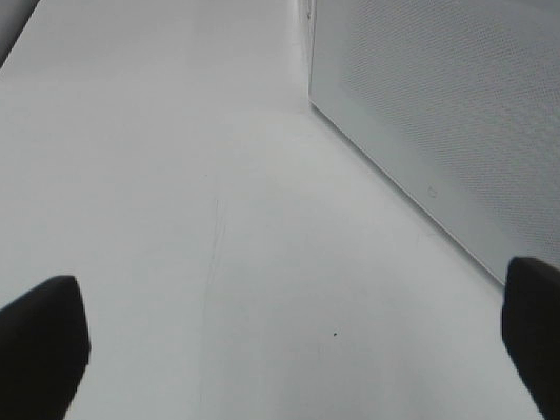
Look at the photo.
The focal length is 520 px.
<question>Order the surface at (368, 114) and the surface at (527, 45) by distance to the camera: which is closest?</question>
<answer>surface at (527, 45)</answer>
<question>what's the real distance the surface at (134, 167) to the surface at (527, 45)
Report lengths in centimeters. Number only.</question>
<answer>34.9</answer>
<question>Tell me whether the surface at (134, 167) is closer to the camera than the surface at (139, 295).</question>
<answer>no</answer>
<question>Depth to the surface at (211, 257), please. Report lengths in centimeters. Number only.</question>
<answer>42.4</answer>
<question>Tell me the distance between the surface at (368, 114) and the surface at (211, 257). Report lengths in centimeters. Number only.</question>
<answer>18.0</answer>
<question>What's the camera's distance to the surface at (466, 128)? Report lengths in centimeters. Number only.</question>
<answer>34.5</answer>
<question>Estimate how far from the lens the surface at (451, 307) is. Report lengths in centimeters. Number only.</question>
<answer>38.9</answer>
